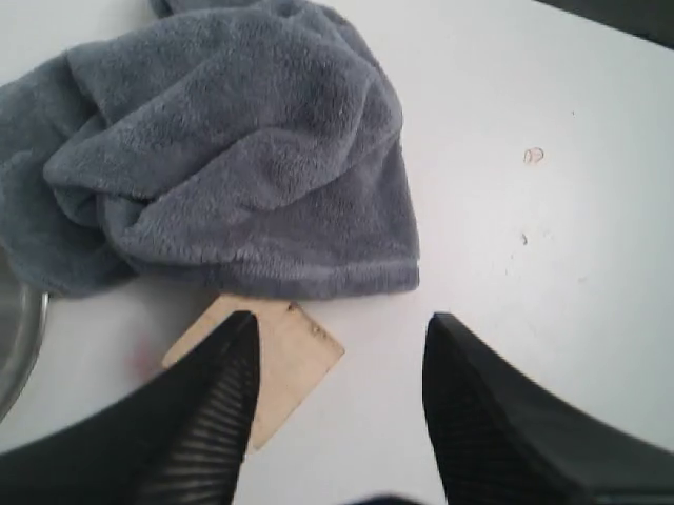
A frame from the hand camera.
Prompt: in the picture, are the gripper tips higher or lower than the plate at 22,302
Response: Lower

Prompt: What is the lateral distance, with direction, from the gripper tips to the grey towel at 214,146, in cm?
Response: 7.3 centimetres to the left

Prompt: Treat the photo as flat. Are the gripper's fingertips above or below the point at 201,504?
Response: Above

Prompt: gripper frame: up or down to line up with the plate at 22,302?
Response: Down

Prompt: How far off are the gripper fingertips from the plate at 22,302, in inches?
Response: Around 13.8 inches

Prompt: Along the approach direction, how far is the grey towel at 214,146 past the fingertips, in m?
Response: Around 0.210 metres

